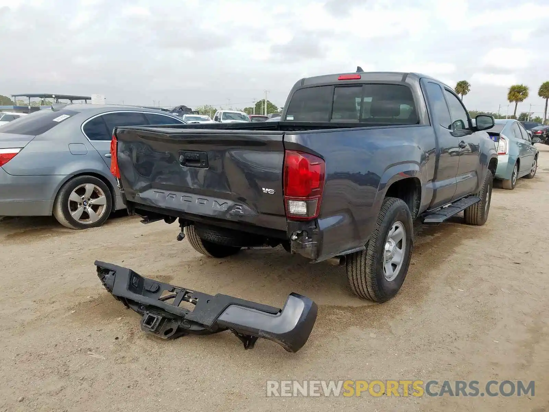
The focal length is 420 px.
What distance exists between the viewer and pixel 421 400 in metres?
2.38

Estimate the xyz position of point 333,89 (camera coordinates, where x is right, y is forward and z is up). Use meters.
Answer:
(0.64, 4.62, 1.27)

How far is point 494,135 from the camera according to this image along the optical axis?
911 centimetres

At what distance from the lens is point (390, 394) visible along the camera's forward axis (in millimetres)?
2430

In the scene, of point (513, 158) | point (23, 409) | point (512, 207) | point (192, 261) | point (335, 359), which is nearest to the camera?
point (23, 409)

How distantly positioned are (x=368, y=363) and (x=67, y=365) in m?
1.88

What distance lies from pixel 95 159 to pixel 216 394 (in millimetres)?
4165

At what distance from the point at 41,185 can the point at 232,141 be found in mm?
3565

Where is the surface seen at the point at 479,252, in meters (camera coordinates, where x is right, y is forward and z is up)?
(2.39, 4.95, -0.54)

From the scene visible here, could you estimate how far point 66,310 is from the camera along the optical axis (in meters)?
3.34

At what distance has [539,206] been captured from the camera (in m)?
7.73

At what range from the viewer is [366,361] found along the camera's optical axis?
2729 millimetres

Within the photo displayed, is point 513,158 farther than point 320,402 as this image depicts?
Yes

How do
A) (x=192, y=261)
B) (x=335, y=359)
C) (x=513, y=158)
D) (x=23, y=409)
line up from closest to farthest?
(x=23, y=409) → (x=335, y=359) → (x=192, y=261) → (x=513, y=158)

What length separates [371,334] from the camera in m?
3.04

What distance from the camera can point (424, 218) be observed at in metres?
4.30

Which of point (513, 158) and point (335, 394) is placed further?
point (513, 158)

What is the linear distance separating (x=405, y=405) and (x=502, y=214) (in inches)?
223

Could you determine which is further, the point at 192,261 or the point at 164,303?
the point at 192,261

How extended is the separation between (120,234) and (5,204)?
133 centimetres

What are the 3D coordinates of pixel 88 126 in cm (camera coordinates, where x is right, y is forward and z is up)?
(-250, 570, 106)

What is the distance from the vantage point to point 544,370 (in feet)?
8.74

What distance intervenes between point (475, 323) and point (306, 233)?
5.44 ft
